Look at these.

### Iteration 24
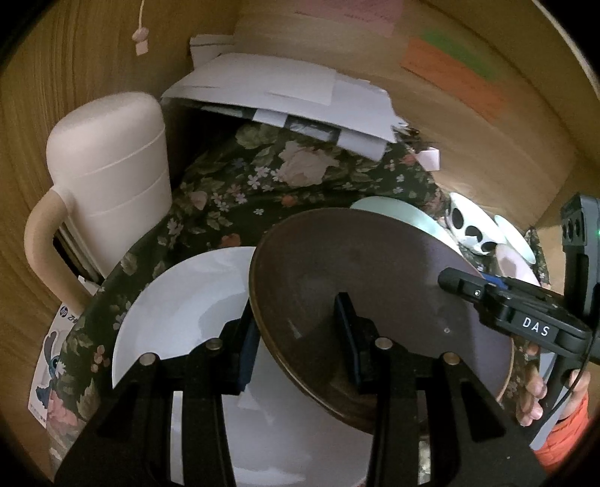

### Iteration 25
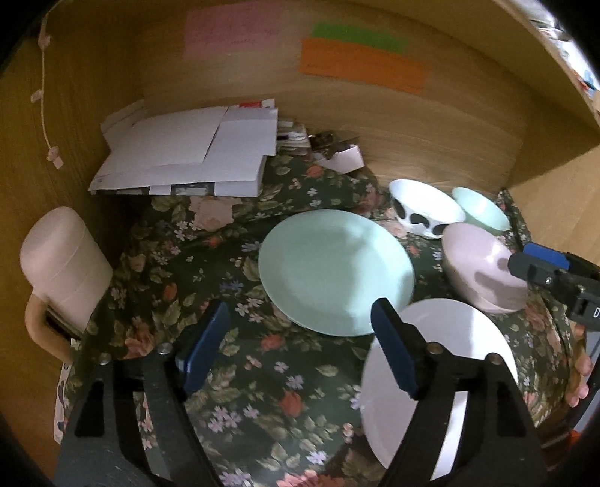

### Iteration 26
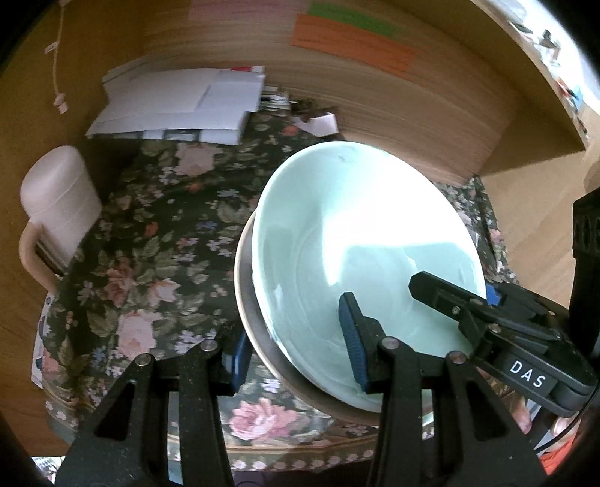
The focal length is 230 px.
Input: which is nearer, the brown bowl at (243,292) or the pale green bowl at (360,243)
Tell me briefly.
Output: The brown bowl is in front.
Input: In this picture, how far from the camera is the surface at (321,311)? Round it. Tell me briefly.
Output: About 12 cm from the camera.
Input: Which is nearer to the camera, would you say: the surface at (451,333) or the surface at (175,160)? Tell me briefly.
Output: I'd say the surface at (451,333).
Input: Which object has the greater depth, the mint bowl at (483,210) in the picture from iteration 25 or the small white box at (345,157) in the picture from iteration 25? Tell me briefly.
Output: The mint bowl, I'd say.
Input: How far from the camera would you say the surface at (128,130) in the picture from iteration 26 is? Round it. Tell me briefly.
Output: Maybe 17 cm.
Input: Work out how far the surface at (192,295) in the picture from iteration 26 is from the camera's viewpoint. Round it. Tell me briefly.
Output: That's 21 cm.
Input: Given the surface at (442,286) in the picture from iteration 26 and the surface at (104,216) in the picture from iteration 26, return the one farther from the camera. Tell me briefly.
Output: The surface at (104,216) in the picture from iteration 26 is the farther one.
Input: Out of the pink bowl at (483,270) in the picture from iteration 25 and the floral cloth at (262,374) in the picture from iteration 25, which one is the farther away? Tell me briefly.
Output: Probably the pink bowl.
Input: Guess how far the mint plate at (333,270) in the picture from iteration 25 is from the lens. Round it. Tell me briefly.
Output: 27 cm or so.
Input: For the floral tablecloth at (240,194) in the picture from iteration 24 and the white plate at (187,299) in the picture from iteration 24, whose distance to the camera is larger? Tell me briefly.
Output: My answer is the floral tablecloth.
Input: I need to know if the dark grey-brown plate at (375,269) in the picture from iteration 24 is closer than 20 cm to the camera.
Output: yes
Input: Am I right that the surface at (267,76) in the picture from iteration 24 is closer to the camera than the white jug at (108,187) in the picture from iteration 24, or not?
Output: no
